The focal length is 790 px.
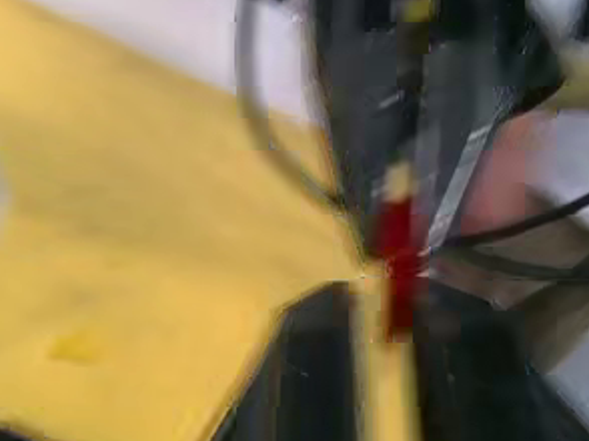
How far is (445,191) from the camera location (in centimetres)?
12.4

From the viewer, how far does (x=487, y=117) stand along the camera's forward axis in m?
0.113

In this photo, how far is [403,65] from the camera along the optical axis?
0.125 metres

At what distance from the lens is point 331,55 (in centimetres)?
11.9

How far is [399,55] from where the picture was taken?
125 millimetres

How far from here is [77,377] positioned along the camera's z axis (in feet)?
0.842

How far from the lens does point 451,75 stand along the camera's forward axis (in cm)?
11.8

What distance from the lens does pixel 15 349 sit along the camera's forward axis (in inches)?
9.96

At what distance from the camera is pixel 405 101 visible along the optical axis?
0.124m
